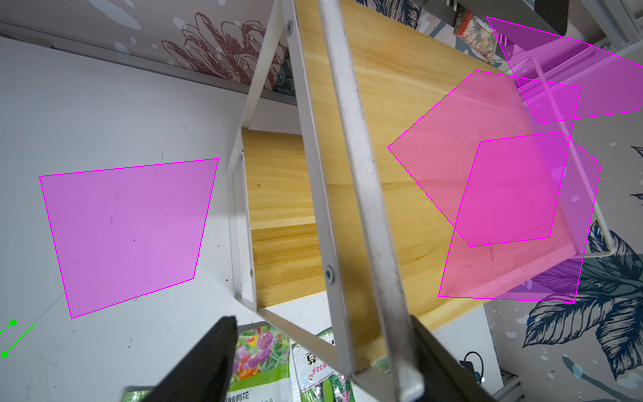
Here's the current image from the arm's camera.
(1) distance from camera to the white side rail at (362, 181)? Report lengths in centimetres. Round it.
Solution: 8 centimetres
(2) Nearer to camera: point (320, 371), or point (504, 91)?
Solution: point (504, 91)
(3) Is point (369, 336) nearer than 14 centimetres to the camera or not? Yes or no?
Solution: yes
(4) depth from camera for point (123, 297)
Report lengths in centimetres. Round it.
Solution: 31 centimetres
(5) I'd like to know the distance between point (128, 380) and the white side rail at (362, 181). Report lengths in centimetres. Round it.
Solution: 41 centimetres
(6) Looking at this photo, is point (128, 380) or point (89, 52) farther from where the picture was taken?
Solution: point (89, 52)
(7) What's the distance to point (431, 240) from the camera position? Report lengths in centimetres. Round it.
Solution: 14 centimetres
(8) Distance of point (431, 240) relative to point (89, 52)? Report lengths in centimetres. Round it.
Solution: 57 centimetres
